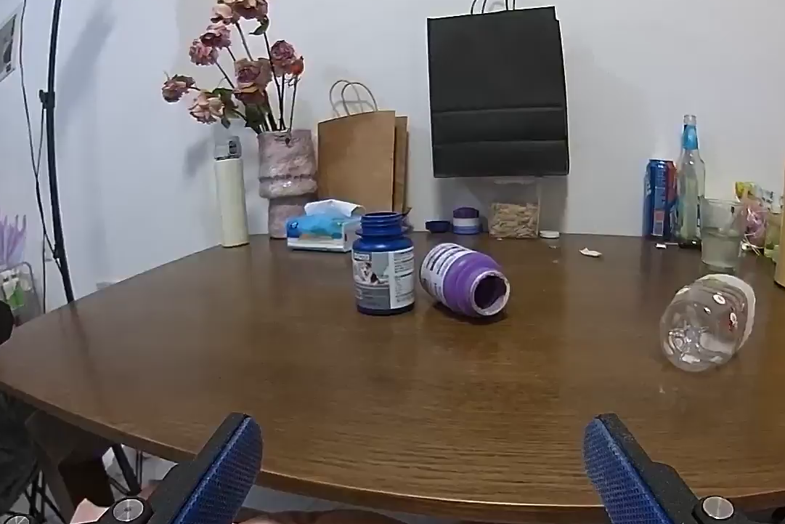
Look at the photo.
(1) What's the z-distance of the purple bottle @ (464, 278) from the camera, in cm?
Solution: approximately 40.7 cm
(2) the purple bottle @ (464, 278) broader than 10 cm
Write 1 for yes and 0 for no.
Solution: 0
